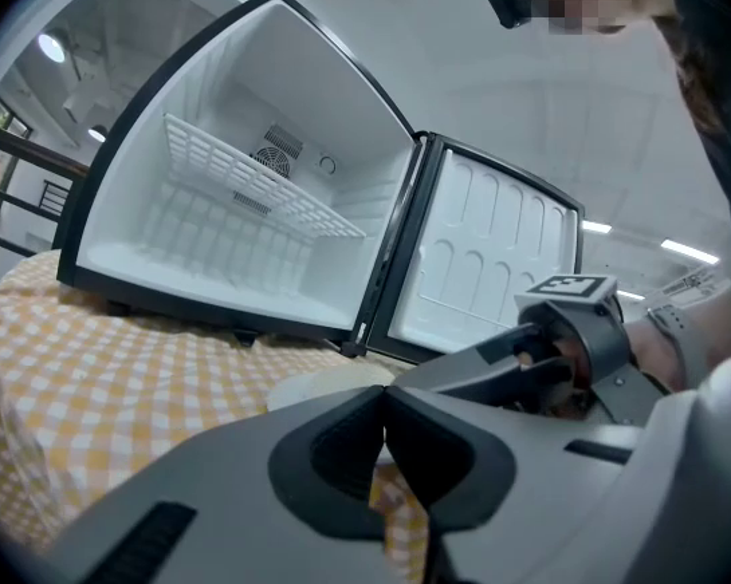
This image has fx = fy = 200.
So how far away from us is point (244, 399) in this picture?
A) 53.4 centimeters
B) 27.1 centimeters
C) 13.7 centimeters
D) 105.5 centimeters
C) 13.7 centimeters
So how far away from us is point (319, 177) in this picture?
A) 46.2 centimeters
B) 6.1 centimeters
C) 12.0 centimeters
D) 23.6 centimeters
A) 46.2 centimeters
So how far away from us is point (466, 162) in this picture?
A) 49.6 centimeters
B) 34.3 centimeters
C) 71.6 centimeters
B) 34.3 centimeters
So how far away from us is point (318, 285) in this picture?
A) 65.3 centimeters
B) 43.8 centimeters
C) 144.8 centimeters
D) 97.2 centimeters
B) 43.8 centimeters
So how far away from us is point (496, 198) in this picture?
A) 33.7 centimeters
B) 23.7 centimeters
A) 33.7 centimeters
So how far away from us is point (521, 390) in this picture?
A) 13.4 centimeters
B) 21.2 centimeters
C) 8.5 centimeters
C) 8.5 centimeters
